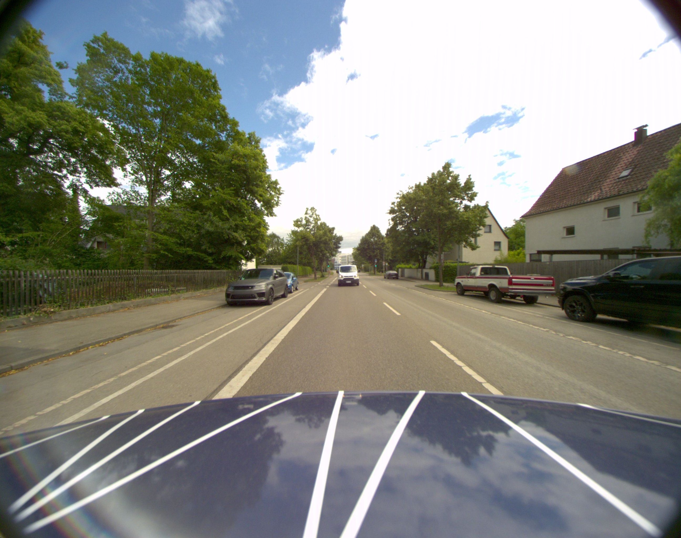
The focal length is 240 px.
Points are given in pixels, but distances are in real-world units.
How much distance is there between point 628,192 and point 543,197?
7154mm

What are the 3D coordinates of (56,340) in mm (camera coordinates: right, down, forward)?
(-6706, 1606, 5629)

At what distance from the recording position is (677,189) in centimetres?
1024

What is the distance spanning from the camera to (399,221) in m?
37.1

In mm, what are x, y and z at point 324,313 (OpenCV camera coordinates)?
(-669, 1611, 9360)

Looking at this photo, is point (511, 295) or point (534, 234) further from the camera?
point (534, 234)

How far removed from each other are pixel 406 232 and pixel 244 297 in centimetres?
3005

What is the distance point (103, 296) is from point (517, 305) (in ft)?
55.3

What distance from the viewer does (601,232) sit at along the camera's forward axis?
16031 mm

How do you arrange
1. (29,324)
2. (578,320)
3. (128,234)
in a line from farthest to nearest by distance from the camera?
1. (128,234)
2. (578,320)
3. (29,324)

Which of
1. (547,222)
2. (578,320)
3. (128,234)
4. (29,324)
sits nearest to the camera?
(29,324)

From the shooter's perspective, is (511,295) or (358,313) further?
(511,295)

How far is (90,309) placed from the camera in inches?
302

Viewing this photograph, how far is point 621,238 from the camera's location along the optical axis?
15006 mm

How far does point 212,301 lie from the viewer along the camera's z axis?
12563 millimetres

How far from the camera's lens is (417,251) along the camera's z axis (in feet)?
131

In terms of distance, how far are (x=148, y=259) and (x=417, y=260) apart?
107 ft

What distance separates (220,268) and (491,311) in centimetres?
1643

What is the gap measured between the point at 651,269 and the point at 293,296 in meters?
14.6

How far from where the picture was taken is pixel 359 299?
1318 centimetres

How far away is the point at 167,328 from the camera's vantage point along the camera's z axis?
7.39 meters

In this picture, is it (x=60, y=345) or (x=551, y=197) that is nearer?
(x=60, y=345)

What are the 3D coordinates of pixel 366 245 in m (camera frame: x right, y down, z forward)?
(6.18, -6.75, 60.95)
